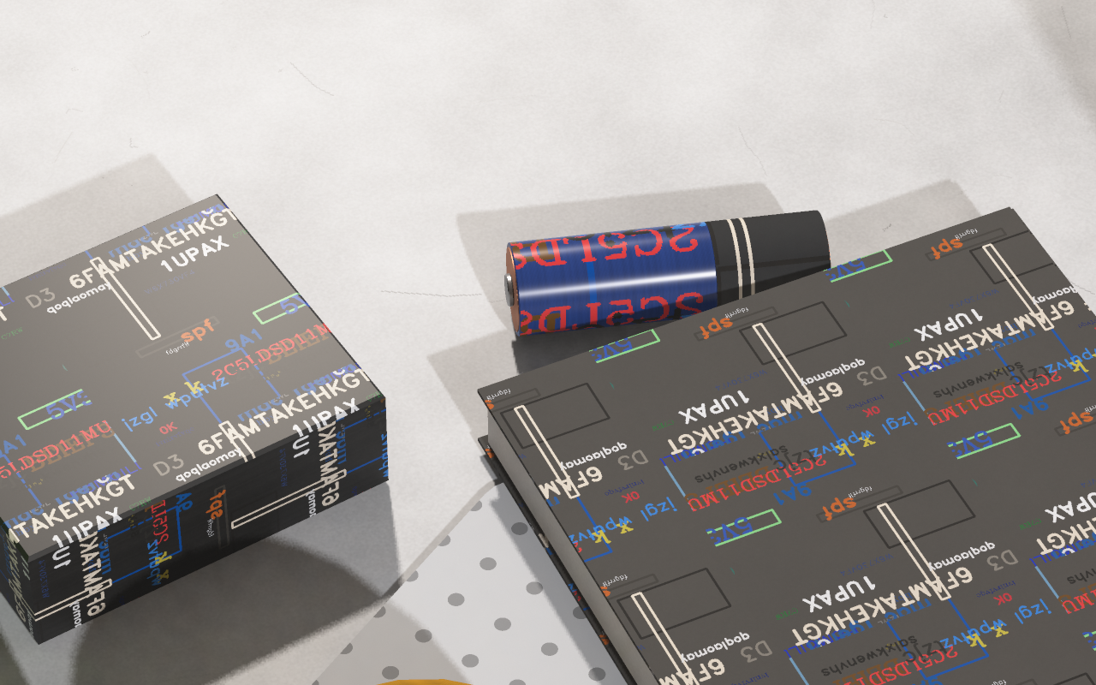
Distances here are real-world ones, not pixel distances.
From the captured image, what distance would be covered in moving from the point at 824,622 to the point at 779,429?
53mm

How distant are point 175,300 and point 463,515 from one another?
0.077 metres

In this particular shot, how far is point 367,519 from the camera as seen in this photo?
0.905 meters

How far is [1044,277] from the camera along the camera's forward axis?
3.046ft

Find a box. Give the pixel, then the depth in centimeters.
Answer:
(166, 415), 88.7 centimeters

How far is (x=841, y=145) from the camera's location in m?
0.984

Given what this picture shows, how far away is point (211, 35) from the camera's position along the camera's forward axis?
1.008 m

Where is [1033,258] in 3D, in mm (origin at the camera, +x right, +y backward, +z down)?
(107, -932, -19)

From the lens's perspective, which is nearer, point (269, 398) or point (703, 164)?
point (269, 398)

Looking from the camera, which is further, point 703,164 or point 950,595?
point 703,164

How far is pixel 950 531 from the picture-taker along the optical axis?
878 mm

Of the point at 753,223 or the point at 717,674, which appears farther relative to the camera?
the point at 753,223

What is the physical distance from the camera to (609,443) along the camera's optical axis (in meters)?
0.895

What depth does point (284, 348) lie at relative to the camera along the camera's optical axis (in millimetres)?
900

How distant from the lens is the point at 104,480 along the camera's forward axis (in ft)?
2.870

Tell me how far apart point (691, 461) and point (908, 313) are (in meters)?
0.064

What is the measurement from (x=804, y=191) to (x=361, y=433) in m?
0.136

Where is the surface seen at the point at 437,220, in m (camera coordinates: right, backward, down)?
(-0.025, -0.966, -0.028)
